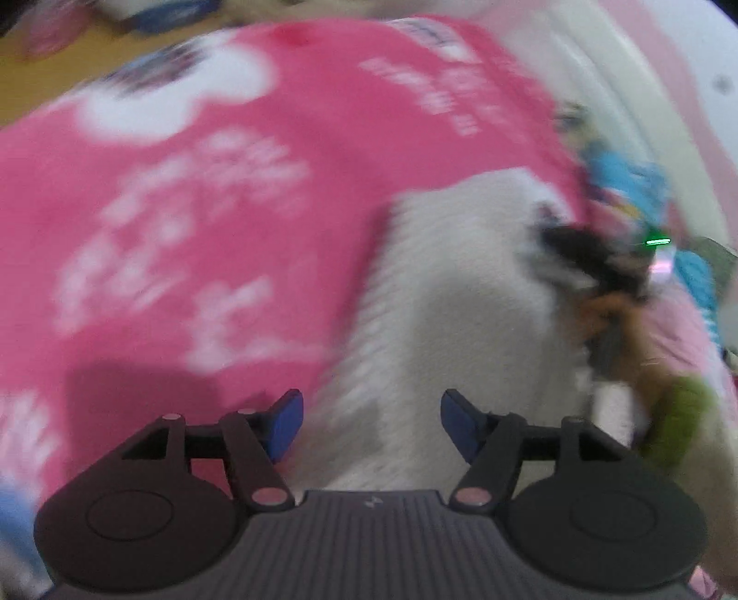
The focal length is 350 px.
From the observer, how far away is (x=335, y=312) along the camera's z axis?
23.7cm

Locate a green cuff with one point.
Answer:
(674, 416)

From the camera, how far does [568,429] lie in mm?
83

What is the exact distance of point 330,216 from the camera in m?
0.257

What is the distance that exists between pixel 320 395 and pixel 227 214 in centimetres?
13.1

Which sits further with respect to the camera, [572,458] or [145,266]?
[145,266]

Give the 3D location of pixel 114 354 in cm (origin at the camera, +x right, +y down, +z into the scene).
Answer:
(-13.8, 2.1, 14.8)

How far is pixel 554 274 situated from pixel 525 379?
0.153 meters

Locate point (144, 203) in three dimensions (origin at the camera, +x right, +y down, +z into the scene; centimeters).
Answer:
(-13.6, -6.8, 16.8)

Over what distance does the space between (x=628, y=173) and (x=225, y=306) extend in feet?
2.884

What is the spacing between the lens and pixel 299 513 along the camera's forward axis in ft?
0.182

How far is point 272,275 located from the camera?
0.713 feet

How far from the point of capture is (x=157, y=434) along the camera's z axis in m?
0.080

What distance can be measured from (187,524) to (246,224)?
0.199 m

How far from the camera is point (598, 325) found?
33.7cm

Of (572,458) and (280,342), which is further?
(280,342)

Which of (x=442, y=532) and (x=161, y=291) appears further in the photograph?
(x=161, y=291)

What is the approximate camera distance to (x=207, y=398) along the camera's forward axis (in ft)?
0.569
